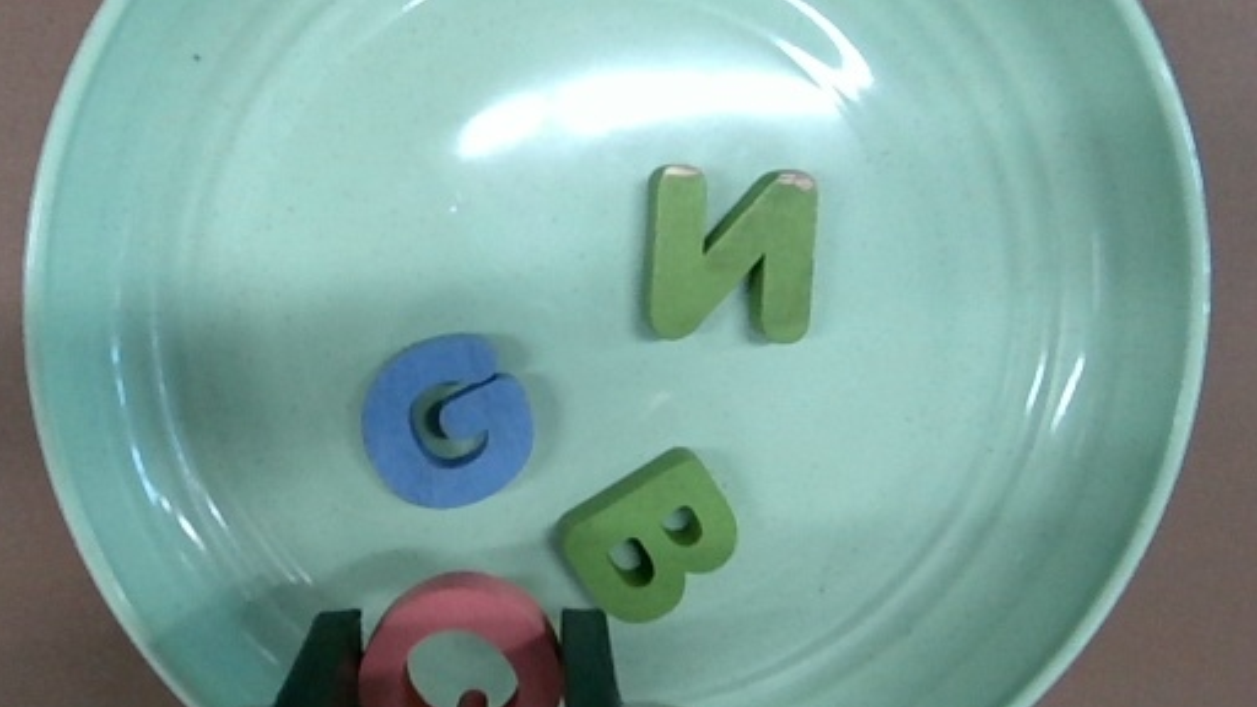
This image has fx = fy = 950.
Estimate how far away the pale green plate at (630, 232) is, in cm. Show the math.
Actual span ≈ 19.2 cm
Edges: (42, 168), (1206, 296)
Span in pixels = √((1206 - 42)² + (296 - 168)²) = 1171 px
Depth = focal length × actual span / span in pixels = 950 × 19.2 / 1171 = 15.6 cm
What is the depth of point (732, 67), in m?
0.172
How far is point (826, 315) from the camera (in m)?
0.179
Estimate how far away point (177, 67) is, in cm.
16.0
